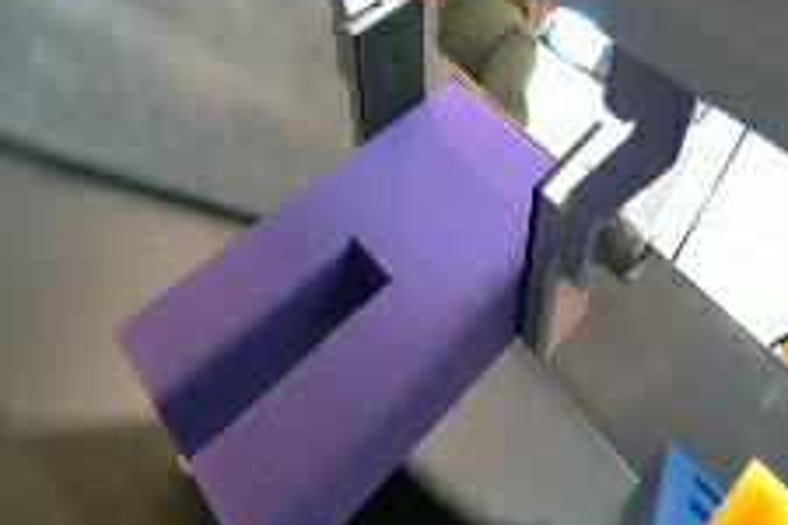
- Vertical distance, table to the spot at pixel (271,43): 79 millimetres
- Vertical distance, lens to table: 135 millimetres
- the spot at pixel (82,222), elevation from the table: 0 millimetres
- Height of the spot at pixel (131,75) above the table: 39 millimetres
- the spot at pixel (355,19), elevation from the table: 129 millimetres
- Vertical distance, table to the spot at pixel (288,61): 76 millimetres
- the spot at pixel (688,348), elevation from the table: 103 millimetres
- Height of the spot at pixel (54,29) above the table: 42 millimetres
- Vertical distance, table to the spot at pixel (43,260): 0 millimetres
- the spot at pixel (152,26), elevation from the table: 59 millimetres
